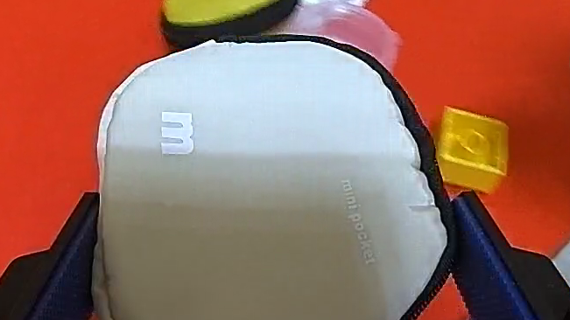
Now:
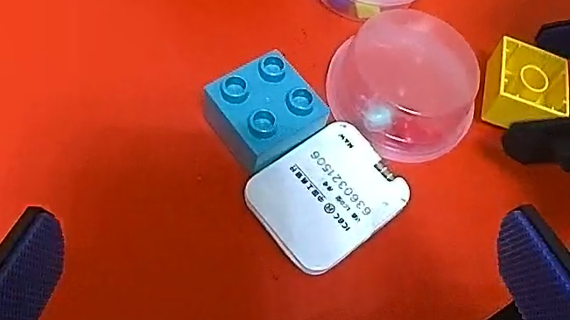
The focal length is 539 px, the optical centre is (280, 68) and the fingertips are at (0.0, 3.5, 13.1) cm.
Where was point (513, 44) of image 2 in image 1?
[456, 114]
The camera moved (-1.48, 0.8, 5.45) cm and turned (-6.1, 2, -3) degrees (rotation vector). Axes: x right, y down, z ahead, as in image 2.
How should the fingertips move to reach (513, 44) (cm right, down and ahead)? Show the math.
Match in image 1: (456, 114)
Lens distortion: too large to triangulate
Estimated depth ≈ 20.6 cm
Right of the camera ≈ 9.5 cm
Down from the camera ≈ -1.0 cm
Offset = (right, down, depth) − fingertips = (9.5, -1.0, 20.6) − (0.0, 3.5, 13.1) = (9.5, -4.5, 7.5) cm
Between the fingers? no
